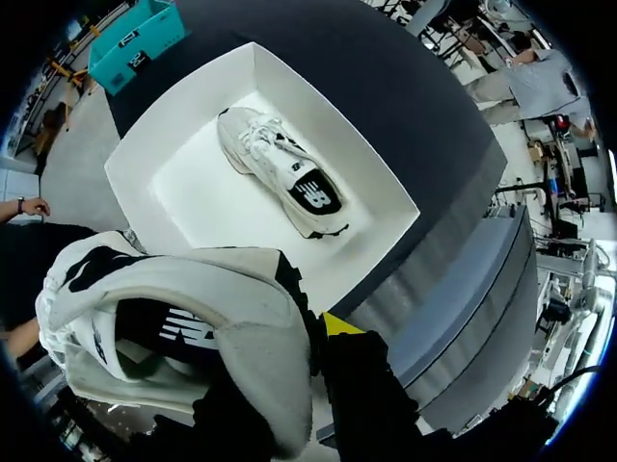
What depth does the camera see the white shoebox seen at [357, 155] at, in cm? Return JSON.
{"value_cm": 27.2}
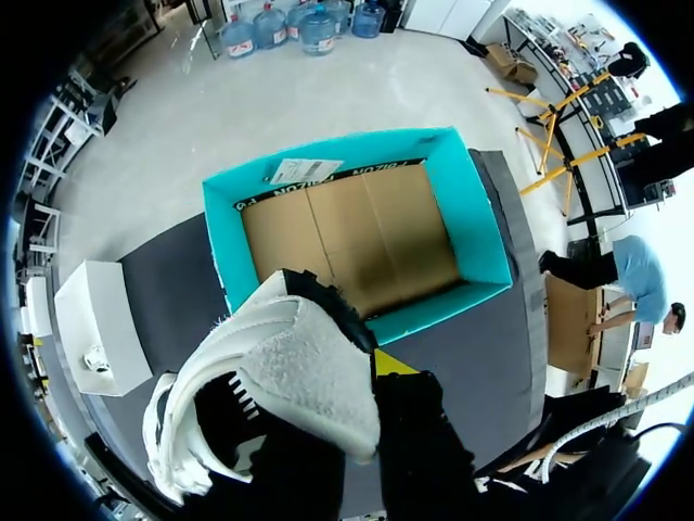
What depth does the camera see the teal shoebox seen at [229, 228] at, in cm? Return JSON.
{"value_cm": 31.2}
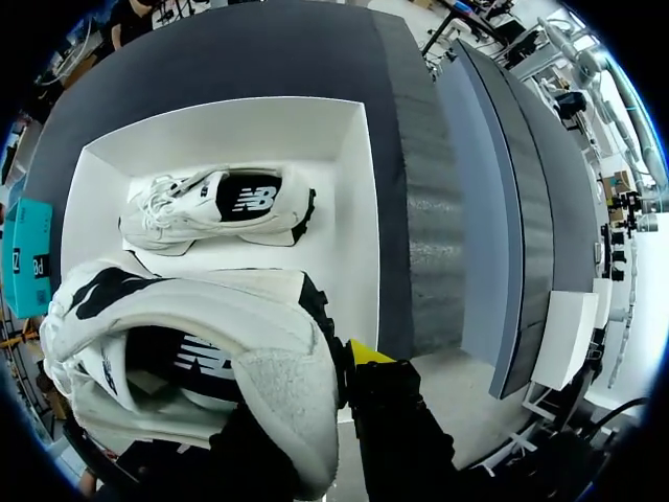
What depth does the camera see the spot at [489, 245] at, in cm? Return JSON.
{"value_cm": 53.0}
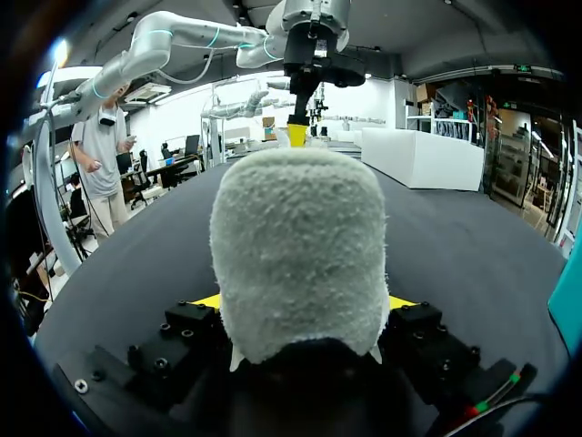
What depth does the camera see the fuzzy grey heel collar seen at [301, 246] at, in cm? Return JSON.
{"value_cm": 5.8}
